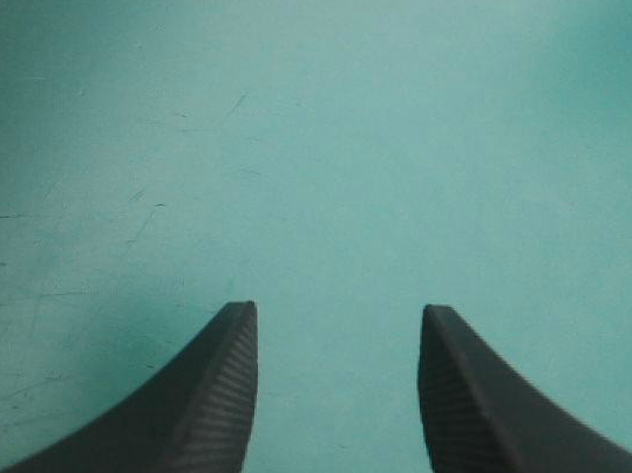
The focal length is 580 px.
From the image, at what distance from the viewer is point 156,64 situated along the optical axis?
0.347 m

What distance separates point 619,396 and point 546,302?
0.088 metres

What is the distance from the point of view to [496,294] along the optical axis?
401 millimetres

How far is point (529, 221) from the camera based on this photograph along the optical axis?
0.415 m

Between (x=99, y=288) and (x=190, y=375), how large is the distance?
0.838 ft

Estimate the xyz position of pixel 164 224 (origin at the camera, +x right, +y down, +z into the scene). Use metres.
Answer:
(-0.087, -0.007, 0.339)

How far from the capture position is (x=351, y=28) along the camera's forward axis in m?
0.389

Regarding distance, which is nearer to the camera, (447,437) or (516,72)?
(447,437)

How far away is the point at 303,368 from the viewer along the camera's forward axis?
356 mm

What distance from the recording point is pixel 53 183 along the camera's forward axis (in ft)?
1.060

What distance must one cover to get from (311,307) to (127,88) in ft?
0.561

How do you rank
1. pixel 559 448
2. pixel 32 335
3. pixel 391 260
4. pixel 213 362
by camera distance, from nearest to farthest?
pixel 559 448 < pixel 213 362 < pixel 32 335 < pixel 391 260

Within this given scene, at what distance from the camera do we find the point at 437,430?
10.8cm

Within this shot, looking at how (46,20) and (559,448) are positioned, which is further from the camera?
(46,20)

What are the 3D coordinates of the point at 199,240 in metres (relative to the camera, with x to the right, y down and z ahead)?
(-0.068, 0.002, 0.344)

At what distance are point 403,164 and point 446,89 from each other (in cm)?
6.7

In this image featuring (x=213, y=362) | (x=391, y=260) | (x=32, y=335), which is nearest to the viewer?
(x=213, y=362)

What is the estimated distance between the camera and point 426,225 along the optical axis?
1.281 ft

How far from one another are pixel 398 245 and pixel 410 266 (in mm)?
16

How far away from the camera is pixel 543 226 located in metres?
0.418

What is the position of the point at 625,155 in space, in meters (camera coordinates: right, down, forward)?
(0.243, -0.064, 0.448)

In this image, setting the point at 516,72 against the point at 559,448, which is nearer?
the point at 559,448

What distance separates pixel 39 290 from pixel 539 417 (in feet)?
0.967
